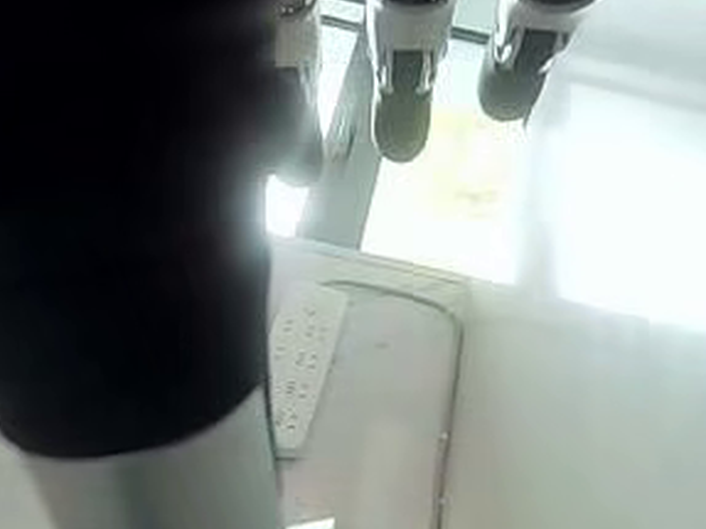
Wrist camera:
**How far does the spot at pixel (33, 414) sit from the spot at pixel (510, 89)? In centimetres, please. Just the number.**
14.7

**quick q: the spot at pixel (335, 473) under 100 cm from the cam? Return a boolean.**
true

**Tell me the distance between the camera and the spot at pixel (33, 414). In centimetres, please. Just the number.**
6.3

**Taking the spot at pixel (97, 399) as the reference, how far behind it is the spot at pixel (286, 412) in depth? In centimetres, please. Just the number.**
64.0

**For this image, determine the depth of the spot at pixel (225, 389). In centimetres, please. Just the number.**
6.6

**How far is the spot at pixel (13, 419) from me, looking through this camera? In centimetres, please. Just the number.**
6.4

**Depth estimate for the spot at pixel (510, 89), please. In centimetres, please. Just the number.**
18.4

